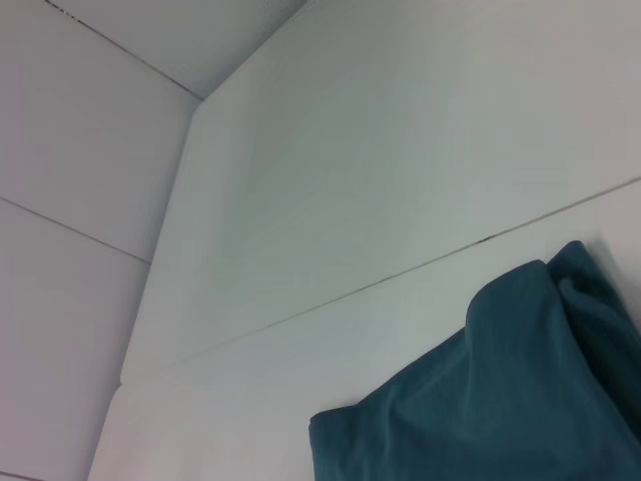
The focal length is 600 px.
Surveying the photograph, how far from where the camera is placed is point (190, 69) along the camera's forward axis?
1.216 meters

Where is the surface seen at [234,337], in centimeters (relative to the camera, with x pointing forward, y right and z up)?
(73.0, -11.0, -11.3)

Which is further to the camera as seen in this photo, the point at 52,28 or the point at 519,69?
the point at 52,28

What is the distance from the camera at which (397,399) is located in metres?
0.480

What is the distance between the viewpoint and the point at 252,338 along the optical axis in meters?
0.696

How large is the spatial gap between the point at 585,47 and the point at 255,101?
2.073 feet

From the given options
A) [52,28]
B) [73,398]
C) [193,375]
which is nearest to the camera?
[193,375]

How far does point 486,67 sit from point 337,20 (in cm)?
39.2

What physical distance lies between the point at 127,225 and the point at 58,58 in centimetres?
32.3

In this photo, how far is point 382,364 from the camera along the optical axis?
50.9 cm

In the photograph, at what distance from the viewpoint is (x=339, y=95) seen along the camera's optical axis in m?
0.788

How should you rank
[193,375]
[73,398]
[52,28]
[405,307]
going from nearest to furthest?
[405,307]
[193,375]
[73,398]
[52,28]

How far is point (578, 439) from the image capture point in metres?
0.349

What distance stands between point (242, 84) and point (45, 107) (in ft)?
1.116

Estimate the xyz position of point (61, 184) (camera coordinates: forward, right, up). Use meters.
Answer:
(1.031, -0.446, 0.099)

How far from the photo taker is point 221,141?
3.505ft

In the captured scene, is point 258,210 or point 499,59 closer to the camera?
point 499,59

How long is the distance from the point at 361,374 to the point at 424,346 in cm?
7.2

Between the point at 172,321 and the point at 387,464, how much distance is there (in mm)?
521

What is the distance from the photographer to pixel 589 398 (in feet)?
1.159

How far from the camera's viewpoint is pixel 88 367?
0.966 metres

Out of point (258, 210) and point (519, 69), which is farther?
point (258, 210)

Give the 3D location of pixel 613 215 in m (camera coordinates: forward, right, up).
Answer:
(0.399, 0.187, 0.018)
